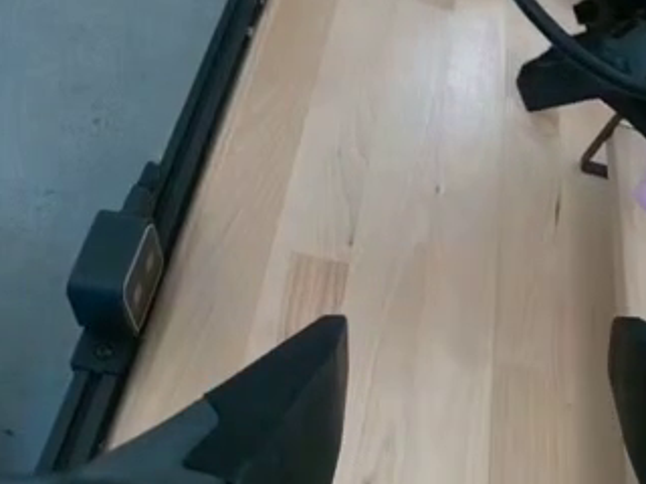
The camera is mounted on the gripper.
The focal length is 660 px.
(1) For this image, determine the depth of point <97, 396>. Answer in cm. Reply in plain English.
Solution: From where the picture was taken, point <97, 396> is about 33.5 cm away.
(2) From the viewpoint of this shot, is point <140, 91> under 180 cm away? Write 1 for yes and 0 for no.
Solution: 1
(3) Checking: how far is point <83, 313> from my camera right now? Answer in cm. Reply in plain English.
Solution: From the viewpoint of this photo, point <83, 313> is 32.1 cm away.
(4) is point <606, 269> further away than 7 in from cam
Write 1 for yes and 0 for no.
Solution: 1
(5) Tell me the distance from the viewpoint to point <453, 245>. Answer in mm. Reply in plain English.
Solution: Point <453, 245> appears at a camera distance of 417 mm.
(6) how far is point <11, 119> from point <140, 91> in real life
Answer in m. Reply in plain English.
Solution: Point <140, 91> and point <11, 119> are 0.248 m apart.
